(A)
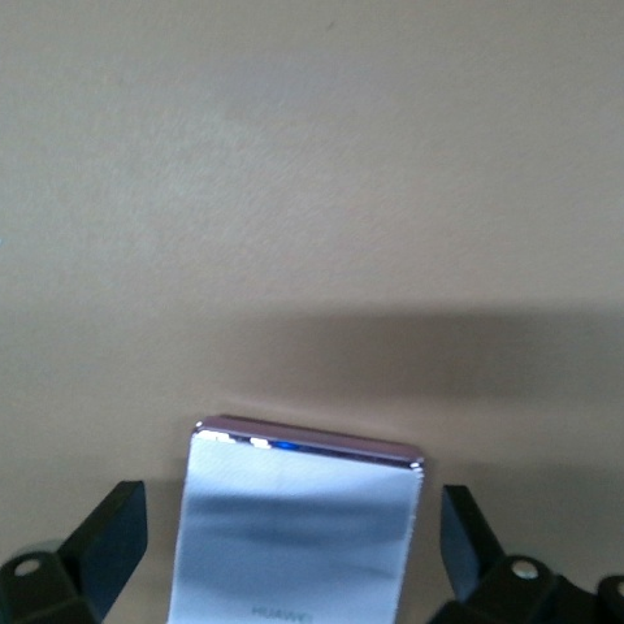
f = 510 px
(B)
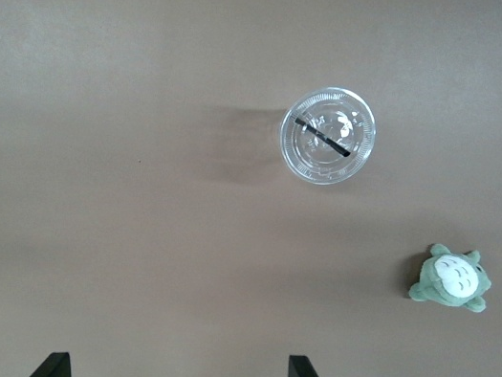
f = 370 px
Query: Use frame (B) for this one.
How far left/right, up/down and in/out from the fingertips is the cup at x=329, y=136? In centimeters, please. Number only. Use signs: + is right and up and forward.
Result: +13.9, +13.0, +23.6
